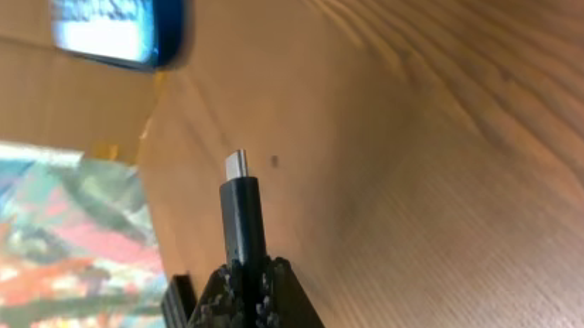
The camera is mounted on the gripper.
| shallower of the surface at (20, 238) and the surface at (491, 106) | the surface at (491, 106) |
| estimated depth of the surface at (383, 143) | 361 millimeters |
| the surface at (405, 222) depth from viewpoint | 338 millimeters |
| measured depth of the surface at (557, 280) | 255 millimeters |
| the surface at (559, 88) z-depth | 263 millimeters |
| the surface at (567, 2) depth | 263 millimeters |
